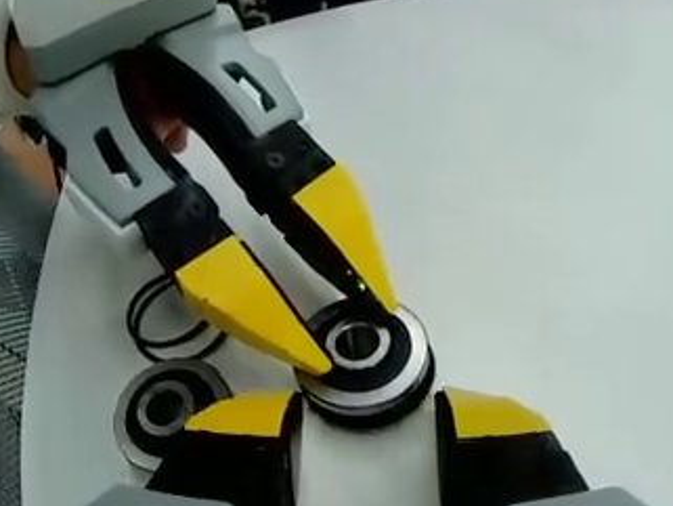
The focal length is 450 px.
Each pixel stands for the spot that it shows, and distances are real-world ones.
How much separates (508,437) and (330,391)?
52 millimetres

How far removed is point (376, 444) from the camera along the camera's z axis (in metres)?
0.124

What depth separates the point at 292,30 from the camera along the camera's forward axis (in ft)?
1.575

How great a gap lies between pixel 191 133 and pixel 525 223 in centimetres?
23.5

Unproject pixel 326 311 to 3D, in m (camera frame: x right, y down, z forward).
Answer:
(-0.003, 0.018, 0.138)

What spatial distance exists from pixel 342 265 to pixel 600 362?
9.2 cm

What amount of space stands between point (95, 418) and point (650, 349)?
7.79 inches

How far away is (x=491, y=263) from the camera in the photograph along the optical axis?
169 mm

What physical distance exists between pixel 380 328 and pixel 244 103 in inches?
3.24

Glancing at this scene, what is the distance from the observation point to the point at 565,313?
0.144 m

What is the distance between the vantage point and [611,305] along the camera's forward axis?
0.141 meters

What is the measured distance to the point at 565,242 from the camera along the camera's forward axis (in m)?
0.168

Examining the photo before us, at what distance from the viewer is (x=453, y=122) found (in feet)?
0.834

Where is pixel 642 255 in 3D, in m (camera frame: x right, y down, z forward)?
(0.126, 0.005, 0.153)

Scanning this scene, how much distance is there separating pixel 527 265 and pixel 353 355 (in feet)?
0.269

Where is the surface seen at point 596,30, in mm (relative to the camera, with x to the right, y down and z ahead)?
(273, -223, 364)

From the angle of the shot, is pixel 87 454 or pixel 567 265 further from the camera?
pixel 567 265

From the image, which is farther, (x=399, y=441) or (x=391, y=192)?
(x=391, y=192)

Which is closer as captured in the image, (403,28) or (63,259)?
(63,259)

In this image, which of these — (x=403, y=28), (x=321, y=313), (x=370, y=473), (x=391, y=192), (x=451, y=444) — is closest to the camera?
(x=451, y=444)

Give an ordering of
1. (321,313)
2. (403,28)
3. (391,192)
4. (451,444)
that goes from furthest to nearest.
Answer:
1. (403,28)
2. (391,192)
3. (321,313)
4. (451,444)

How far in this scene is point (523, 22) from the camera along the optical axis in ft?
1.325

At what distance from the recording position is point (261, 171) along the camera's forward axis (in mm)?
134
